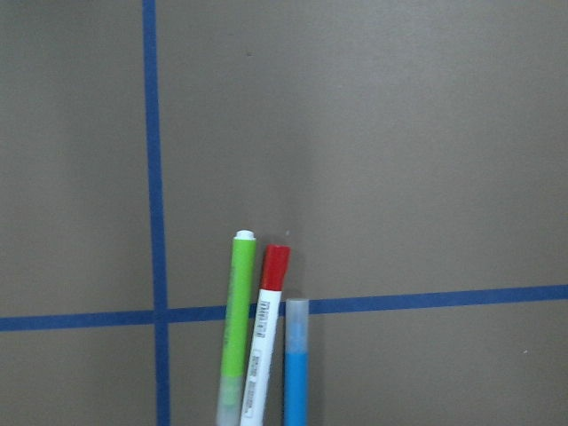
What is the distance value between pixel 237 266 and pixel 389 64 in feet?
0.597

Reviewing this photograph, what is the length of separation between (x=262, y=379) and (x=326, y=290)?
0.074m

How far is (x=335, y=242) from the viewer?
292 millimetres

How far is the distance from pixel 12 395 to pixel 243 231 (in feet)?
0.681

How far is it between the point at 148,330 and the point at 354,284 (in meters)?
0.151

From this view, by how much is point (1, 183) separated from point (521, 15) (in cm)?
40.3

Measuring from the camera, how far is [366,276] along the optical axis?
0.289 metres

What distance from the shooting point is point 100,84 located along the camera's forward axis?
30.7 centimetres

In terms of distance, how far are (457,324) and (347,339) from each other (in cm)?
7.7

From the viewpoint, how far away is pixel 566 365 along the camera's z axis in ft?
0.913

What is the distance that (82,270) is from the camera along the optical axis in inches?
11.77

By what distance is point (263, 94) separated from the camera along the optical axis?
0.301 m

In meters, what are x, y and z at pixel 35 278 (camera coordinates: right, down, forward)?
(-0.183, 0.049, 0.300)

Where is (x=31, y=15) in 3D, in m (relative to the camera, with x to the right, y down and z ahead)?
(-0.195, -0.151, 0.314)

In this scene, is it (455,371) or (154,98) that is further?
(154,98)

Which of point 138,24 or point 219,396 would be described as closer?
point 219,396

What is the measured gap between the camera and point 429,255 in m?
0.288

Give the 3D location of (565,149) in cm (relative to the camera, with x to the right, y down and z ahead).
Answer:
(19.9, -4.4, 28.8)

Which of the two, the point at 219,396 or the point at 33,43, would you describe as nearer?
the point at 219,396

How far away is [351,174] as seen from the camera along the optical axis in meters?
0.294

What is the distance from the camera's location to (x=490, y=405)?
0.915 feet
